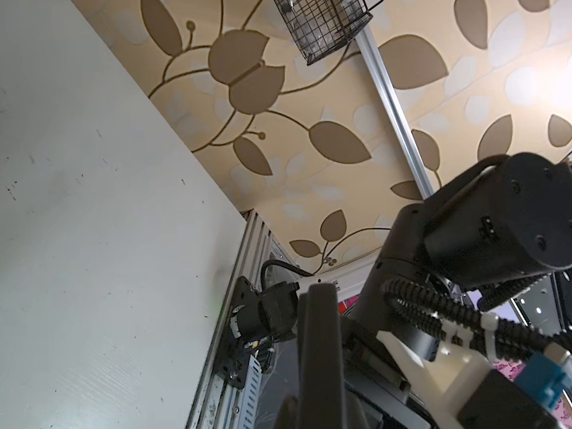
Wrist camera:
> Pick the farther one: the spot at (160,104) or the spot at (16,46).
The spot at (160,104).
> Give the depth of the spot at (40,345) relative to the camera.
35.5 cm.
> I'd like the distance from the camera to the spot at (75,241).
43.1 cm.
